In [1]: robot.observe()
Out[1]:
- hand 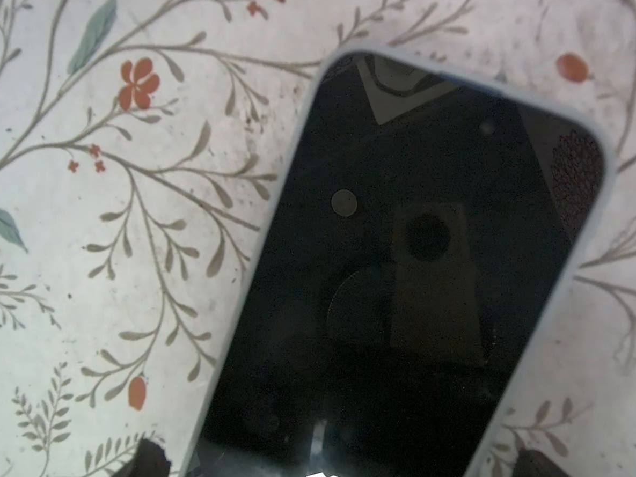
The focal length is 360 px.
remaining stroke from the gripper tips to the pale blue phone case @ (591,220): 18 millimetres
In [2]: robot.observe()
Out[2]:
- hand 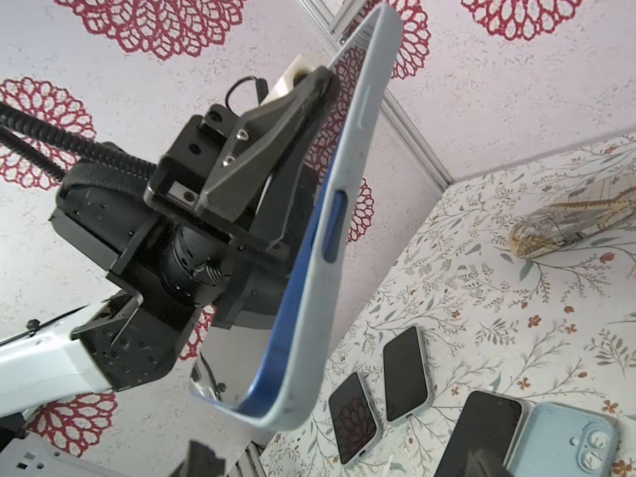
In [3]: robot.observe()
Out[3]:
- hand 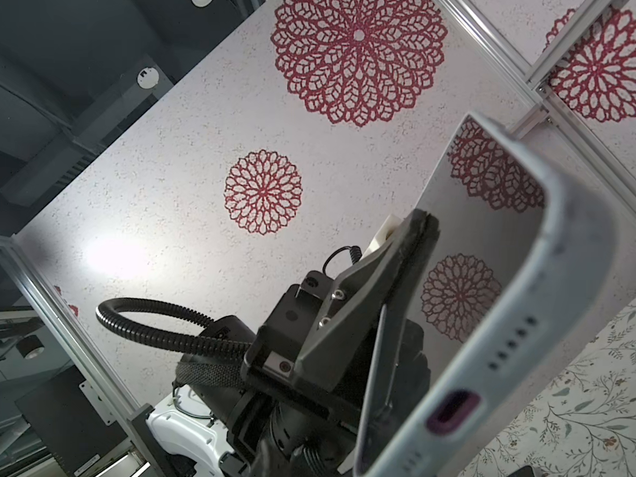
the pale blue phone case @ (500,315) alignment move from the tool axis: 24 millimetres right, then 58 millimetres up
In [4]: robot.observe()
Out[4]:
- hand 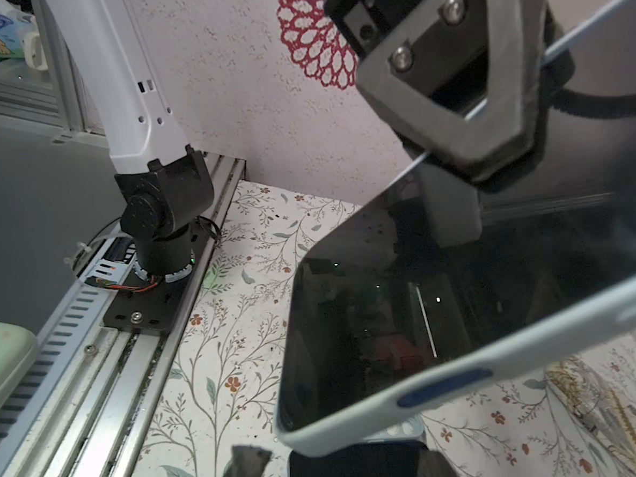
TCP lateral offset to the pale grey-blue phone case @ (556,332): 37 millimetres right
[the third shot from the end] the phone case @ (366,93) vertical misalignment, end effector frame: 82 millimetres up
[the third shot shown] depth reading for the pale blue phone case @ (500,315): 53 millimetres
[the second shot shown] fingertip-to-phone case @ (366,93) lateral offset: 9 millimetres right
